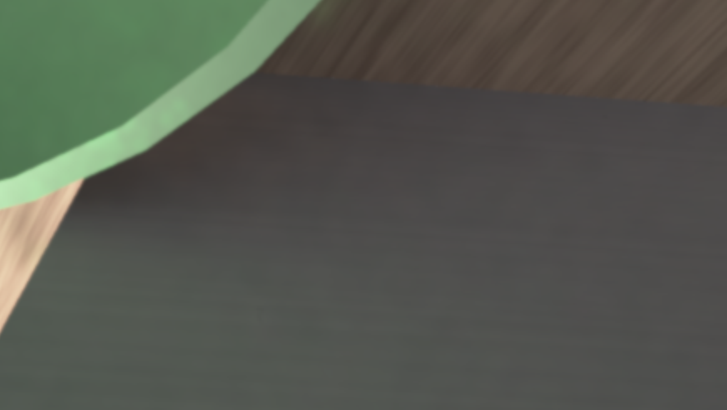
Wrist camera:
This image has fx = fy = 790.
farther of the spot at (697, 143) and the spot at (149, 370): the spot at (697, 143)
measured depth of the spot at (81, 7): 0.076 metres
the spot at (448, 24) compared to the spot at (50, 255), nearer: the spot at (50, 255)
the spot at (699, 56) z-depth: 0.096 metres
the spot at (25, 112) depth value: 0.077 metres
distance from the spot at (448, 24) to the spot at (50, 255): 0.052 metres
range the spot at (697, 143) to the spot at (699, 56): 0.011 metres
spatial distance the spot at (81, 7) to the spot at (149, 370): 0.035 metres
